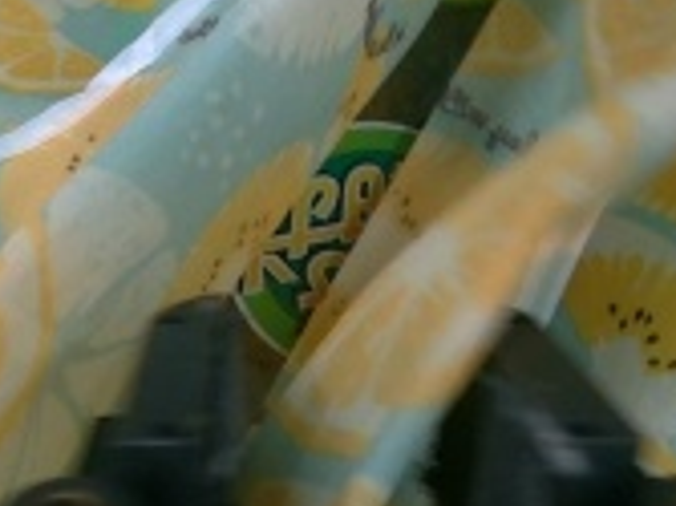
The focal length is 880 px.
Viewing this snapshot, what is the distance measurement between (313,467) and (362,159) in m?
0.076

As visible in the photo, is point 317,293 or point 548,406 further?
point 317,293

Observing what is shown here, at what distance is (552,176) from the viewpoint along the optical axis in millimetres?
94

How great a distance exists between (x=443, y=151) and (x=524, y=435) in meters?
0.074

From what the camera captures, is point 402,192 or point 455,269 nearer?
point 455,269

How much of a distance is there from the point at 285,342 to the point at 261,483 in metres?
0.056

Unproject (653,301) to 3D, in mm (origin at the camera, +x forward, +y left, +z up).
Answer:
(129, -45, -7)

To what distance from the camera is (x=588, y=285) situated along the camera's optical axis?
13.1cm

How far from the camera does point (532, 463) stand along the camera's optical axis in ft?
0.238

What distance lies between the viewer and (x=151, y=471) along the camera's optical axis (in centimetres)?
7.1

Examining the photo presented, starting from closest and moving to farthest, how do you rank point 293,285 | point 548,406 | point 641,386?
point 548,406 → point 641,386 → point 293,285

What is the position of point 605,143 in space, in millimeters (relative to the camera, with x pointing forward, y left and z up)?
(97, -28, 11)

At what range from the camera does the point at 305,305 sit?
14.2 centimetres

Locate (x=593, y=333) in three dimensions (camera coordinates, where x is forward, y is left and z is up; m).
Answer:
(0.127, -0.036, -0.012)

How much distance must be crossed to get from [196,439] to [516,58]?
0.301ft

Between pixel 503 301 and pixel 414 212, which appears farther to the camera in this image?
pixel 414 212

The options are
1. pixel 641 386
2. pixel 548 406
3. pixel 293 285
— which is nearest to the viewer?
pixel 548 406

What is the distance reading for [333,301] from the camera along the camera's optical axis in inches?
5.45

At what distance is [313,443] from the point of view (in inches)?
3.37

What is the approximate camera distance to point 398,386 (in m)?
0.085

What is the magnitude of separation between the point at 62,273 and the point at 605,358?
7.8 centimetres

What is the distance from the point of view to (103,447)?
7.5 centimetres
